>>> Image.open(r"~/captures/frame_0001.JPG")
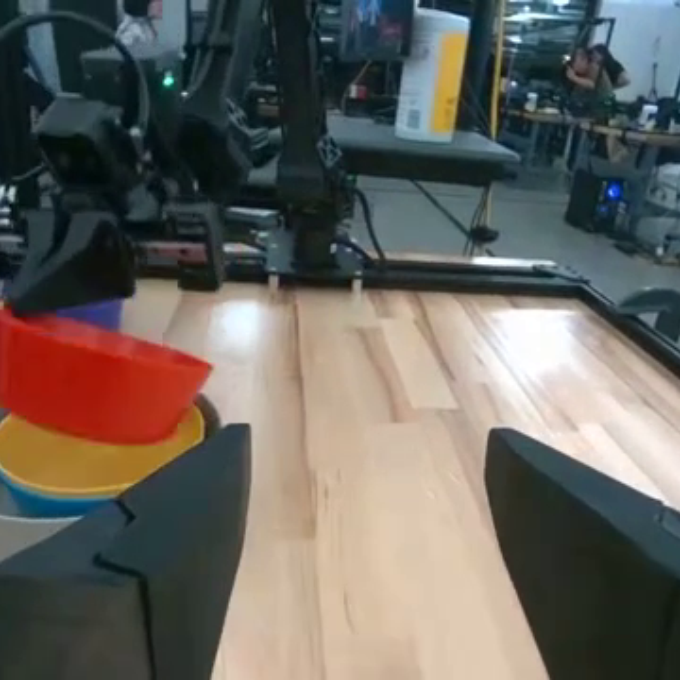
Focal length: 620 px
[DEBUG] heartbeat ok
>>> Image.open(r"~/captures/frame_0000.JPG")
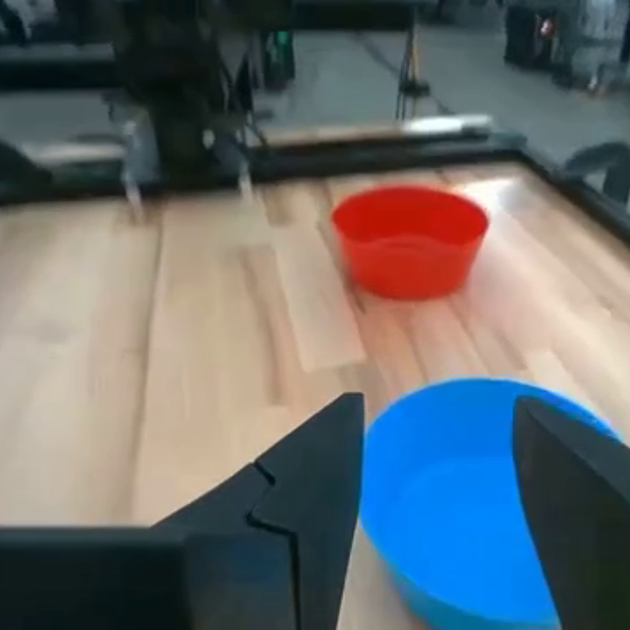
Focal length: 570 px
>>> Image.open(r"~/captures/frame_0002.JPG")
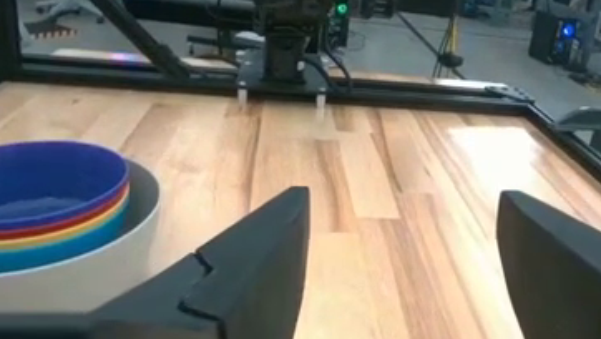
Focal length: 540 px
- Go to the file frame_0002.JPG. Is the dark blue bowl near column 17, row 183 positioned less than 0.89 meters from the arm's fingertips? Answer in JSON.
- {"value": true}
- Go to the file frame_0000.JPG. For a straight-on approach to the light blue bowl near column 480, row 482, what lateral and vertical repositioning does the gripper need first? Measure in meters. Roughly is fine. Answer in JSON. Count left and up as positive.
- {"left_m": -0.03, "up_m": -0.12}
